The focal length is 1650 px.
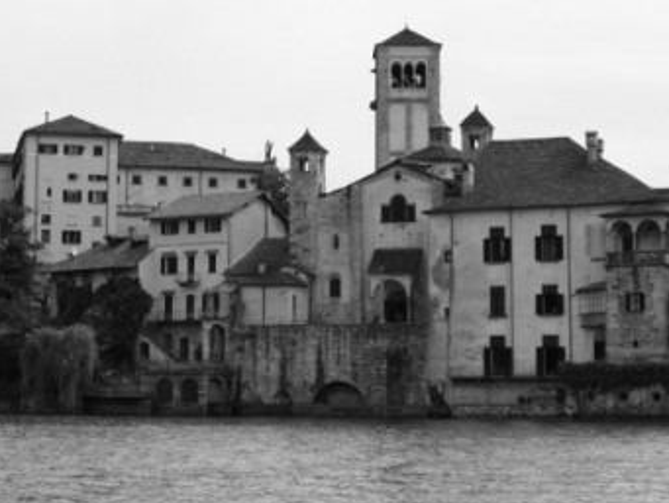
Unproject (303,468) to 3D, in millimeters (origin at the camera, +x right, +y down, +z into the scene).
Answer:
(-922, 6337, 48317)

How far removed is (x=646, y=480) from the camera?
1705 inches

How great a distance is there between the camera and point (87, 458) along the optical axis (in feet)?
173

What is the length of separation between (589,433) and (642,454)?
1345cm

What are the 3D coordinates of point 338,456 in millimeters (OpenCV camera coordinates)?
(120, 6568, 52991)

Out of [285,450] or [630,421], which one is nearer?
[285,450]

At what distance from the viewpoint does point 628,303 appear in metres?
79.7

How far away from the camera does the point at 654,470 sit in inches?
1830

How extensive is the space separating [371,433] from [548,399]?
50.0 feet

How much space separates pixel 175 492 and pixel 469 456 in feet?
46.1

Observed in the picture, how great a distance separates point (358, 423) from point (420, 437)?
1403cm

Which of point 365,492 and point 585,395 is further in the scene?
point 585,395

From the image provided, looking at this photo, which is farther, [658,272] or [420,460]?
[658,272]

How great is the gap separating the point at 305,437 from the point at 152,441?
6.35 m

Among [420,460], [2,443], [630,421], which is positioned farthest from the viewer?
[630,421]

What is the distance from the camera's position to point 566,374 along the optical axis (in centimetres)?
7936

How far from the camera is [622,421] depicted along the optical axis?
251ft

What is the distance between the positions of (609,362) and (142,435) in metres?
24.5

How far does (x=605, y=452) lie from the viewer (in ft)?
177

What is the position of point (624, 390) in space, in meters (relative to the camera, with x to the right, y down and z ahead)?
(13.55, 6.46, 77.72)

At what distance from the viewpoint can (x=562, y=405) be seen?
79.7 metres

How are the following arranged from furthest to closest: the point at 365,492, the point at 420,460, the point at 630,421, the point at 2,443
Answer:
the point at 630,421 > the point at 2,443 > the point at 420,460 > the point at 365,492

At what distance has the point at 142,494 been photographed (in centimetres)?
4053
